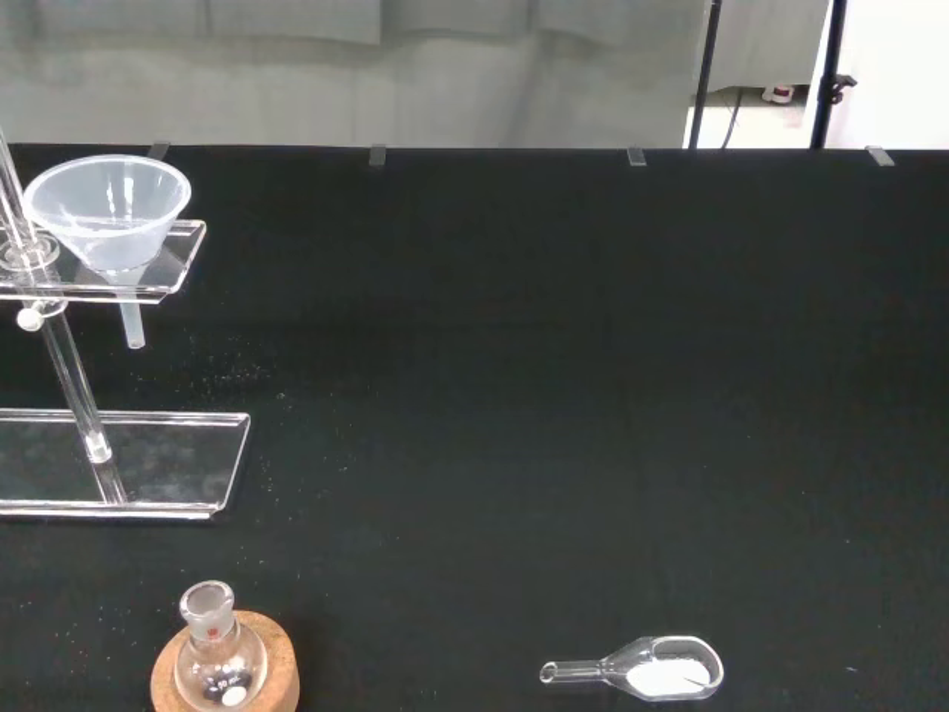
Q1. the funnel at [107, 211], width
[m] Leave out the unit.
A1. 0.077

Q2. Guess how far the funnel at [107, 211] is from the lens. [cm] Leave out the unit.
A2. 55.0

